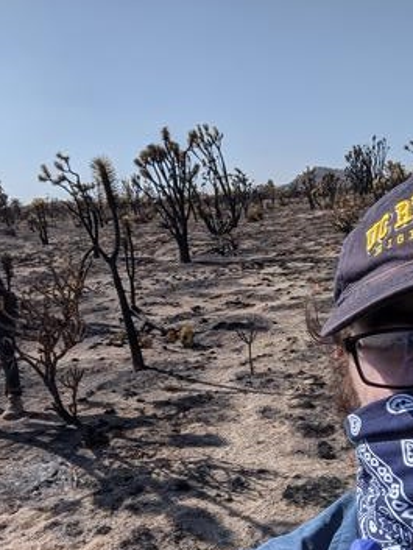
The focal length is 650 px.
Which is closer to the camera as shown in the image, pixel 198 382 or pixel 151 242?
pixel 198 382

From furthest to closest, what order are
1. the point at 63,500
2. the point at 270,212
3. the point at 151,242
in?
the point at 270,212
the point at 151,242
the point at 63,500

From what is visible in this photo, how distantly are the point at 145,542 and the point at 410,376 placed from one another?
2752mm

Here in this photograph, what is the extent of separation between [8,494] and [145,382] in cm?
234

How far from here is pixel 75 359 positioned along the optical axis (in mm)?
7762

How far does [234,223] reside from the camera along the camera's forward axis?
1827 cm

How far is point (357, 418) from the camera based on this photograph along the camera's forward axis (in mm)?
1112

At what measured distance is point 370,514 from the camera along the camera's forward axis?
40.0 inches

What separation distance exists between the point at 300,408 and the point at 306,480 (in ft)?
4.13

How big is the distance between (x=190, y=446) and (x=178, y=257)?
1033cm

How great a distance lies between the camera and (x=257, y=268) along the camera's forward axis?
12.4 meters

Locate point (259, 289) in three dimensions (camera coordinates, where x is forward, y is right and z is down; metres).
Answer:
(10.40, 0.84, 0.23)

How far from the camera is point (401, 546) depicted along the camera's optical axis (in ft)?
3.12

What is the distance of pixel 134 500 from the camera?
3982 millimetres

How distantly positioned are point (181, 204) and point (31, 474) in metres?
11.1

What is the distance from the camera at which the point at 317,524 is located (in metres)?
1.13

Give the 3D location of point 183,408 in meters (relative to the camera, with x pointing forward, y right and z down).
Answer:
(5.60, -0.20, 1.16)

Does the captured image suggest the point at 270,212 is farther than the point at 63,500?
Yes

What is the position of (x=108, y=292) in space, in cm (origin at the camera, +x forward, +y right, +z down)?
(1155, -172, 31)

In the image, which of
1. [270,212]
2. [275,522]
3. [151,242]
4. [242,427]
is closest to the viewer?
[275,522]

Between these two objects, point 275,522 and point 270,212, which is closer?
point 275,522

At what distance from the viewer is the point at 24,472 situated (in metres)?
4.68

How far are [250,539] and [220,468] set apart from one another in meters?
0.96
